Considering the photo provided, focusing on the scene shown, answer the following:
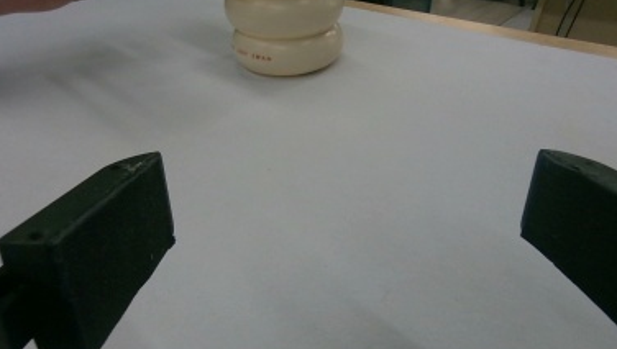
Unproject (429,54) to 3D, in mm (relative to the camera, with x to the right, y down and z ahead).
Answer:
(117, -116, 338)

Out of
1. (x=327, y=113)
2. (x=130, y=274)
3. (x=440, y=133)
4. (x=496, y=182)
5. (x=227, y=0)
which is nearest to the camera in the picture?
(x=130, y=274)

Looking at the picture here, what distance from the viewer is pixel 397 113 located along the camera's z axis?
257mm

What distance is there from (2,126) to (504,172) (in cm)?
34.7

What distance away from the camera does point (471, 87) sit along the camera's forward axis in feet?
0.928

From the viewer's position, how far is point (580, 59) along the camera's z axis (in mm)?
314

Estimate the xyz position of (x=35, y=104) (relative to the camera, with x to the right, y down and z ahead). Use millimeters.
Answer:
(-222, -58, 296)

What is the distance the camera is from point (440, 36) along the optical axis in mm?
376

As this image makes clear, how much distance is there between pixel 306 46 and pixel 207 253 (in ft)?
0.639

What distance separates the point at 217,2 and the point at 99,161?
379 mm

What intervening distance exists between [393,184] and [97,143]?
7.82 inches

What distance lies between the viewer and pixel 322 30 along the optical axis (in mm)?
294

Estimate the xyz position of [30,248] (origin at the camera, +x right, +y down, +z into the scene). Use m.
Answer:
(-0.041, 0.011, 0.055)

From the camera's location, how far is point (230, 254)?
16.8cm

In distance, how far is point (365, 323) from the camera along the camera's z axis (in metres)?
0.138

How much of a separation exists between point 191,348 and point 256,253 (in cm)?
4.7

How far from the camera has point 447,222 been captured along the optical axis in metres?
0.175

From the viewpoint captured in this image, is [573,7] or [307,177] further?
[573,7]

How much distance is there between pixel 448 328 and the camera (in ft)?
0.440

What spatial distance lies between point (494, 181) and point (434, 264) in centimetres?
7.3

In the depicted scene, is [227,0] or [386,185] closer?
[386,185]

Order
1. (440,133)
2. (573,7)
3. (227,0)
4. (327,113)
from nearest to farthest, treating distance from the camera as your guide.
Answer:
(440,133)
(327,113)
(227,0)
(573,7)

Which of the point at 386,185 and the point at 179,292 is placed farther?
the point at 386,185
